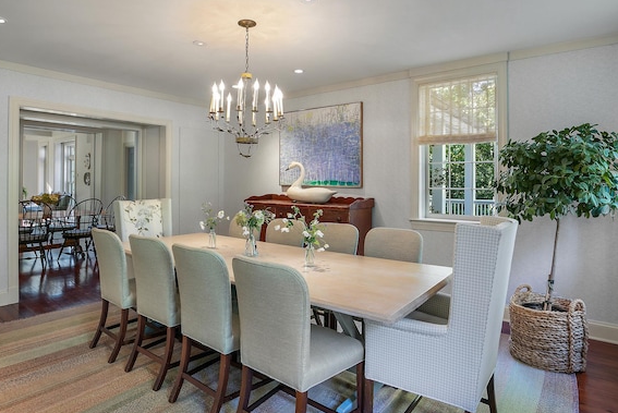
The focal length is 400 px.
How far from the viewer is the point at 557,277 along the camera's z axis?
351 cm

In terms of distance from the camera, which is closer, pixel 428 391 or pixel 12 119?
pixel 428 391

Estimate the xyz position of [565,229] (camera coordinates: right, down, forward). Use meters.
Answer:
(2.19, 0.20, 3.46)

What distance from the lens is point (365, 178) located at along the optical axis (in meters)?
4.63

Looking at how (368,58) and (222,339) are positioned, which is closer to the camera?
(222,339)

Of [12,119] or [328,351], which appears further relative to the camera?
[12,119]

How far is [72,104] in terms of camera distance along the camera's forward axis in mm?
4462

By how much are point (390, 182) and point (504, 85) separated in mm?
1418

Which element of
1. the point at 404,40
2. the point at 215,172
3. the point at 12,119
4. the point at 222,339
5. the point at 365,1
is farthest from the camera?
the point at 215,172

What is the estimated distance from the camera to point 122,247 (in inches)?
102

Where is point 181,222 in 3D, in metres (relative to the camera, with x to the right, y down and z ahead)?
(-1.85, 0.24, 5.71)

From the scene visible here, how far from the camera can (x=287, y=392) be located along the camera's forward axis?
7.47ft

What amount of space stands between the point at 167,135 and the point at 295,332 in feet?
14.9

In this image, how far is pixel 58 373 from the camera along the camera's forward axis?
2595 millimetres

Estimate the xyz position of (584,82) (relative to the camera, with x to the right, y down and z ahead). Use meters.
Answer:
(2.29, -1.03, 3.39)

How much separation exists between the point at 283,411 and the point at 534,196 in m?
2.29

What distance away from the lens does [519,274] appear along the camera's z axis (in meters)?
3.69

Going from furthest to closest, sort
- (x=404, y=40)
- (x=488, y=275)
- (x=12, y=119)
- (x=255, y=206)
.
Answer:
(x=255, y=206) → (x=12, y=119) → (x=404, y=40) → (x=488, y=275)

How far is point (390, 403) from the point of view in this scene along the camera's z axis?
231 cm

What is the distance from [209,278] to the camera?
6.54 feet

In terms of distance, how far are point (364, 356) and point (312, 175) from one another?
329cm

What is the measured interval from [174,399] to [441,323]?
160 centimetres

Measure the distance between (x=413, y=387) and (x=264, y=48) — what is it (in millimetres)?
2949
